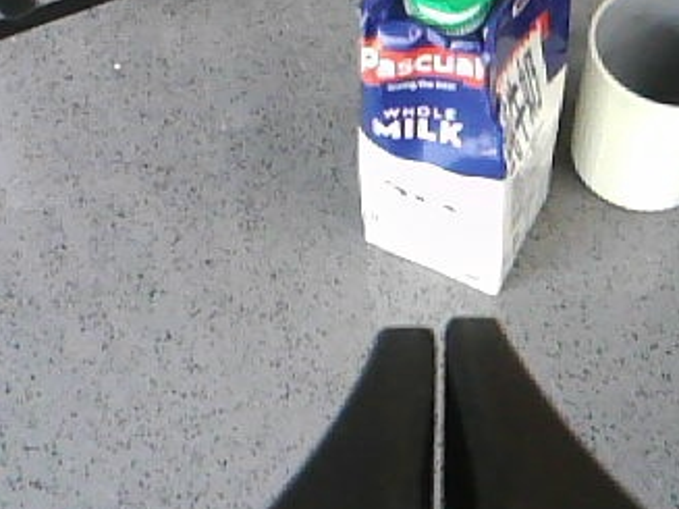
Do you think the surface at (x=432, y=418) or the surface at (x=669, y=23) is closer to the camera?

The surface at (x=432, y=418)

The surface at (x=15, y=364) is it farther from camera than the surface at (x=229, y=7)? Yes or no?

No

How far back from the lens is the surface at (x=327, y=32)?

0.610 meters

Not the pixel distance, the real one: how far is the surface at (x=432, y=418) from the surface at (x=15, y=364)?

0.457 meters

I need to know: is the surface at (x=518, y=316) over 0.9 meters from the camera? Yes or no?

No

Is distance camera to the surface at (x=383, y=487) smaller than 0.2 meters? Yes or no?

Yes

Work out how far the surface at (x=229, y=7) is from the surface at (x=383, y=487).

0.573 meters

